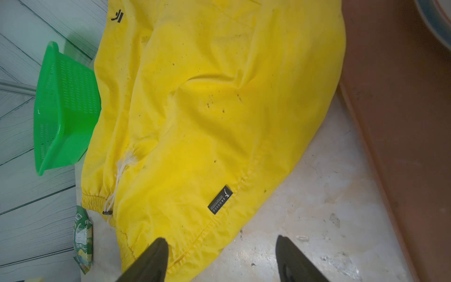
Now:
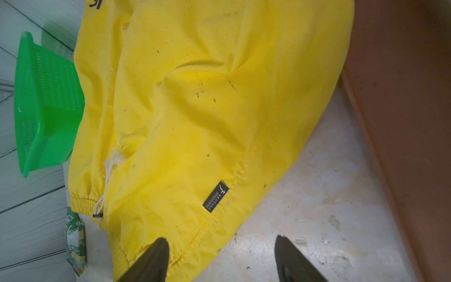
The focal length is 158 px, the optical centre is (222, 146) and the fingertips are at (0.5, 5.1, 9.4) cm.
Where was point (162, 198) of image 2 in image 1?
[169, 199]
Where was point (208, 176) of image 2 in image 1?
[214, 180]
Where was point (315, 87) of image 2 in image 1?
[313, 103]
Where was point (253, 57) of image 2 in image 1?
[259, 75]
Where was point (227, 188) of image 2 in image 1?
[231, 192]
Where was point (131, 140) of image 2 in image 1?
[144, 143]
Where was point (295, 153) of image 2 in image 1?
[293, 162]
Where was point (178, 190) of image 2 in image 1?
[185, 192]
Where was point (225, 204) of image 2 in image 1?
[229, 207]
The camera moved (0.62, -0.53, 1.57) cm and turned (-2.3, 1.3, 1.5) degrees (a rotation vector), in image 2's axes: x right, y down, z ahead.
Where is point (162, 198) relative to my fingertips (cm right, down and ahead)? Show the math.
Match in image 1: (169, 199)
Lens distortion: small
Corrected for the turn = (169, 199) rotated by (2.3, -1.3, -1.5) degrees = (167, 194)
Shift in x = 167 - 162 = 5 px, too small to triangulate
Estimated depth ≈ 23.2 cm
Right of the camera ≈ -8.9 cm
Down from the camera ≈ 7.0 cm
From the fingertips = (right, down, depth) - fingertips = (-8.9, 7.0, 23.2) - (0.5, 5.1, 9.4) = (-9.4, 1.9, 13.8) cm
Between the fingers? no
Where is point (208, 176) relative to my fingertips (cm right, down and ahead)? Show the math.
Match in image 1: (214, 180)
Lens distortion: small
Corrected for the turn = (214, 180) rotated by (2.3, -1.3, -1.5) degrees = (211, 174)
Shift in x = 211 - 208 = 3 px, too small to triangulate
Estimated depth ≈ 18.5 cm
Right of the camera ≈ -1.7 cm
Down from the camera ≈ 3.2 cm
From the fingertips = (right, down, depth) - fingertips = (-1.7, 3.2, 18.5) - (0.5, 5.1, 9.4) = (-2.2, -1.9, 9.1) cm
Between the fingers? no
